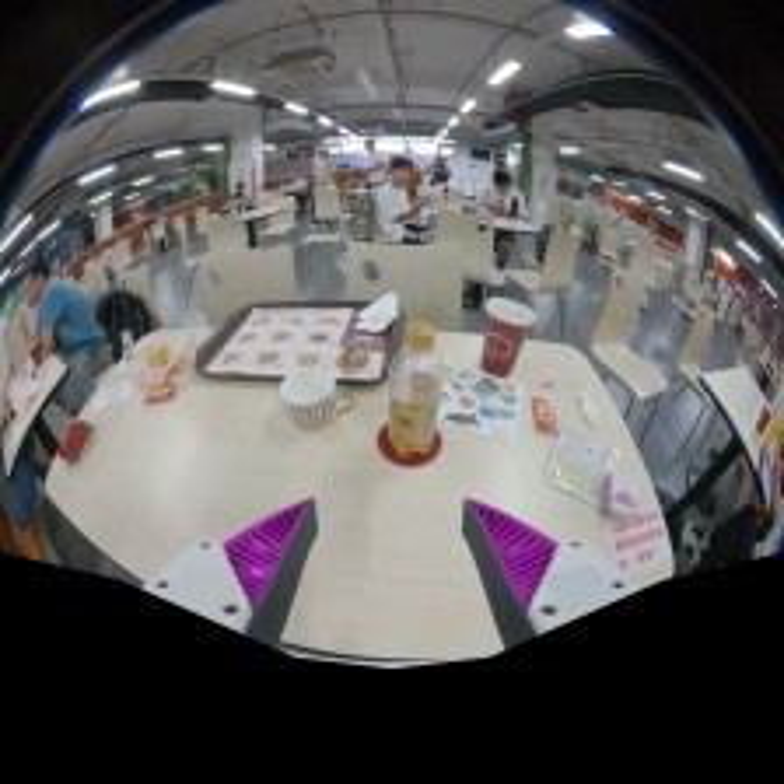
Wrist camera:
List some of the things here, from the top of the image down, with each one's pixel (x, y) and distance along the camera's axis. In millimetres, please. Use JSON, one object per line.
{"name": "beige chair", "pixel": [281, 225], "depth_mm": 3207}
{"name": "beige chair", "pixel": [222, 232], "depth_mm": 1971}
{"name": "beige chair", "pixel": [470, 236], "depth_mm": 1567}
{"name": "beige chair", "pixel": [607, 236], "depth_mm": 3181}
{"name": "beige chair", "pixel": [558, 267], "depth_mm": 1593}
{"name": "beige chair", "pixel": [425, 281], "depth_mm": 861}
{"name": "beige chair", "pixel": [232, 281], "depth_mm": 837}
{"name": "white crumpled napkin", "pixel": [383, 313], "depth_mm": 645}
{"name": "red paper cup", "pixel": [509, 323], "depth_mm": 468}
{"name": "brown serving tray", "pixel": [390, 341], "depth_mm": 611}
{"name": "beige chair", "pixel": [610, 348], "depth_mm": 1247}
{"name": "plastic bottle", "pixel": [414, 376], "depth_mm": 322}
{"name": "red sauce packet", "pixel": [162, 393], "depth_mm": 477}
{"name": "red sauce packet", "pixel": [544, 414], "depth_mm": 473}
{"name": "red round coaster", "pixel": [386, 449], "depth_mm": 414}

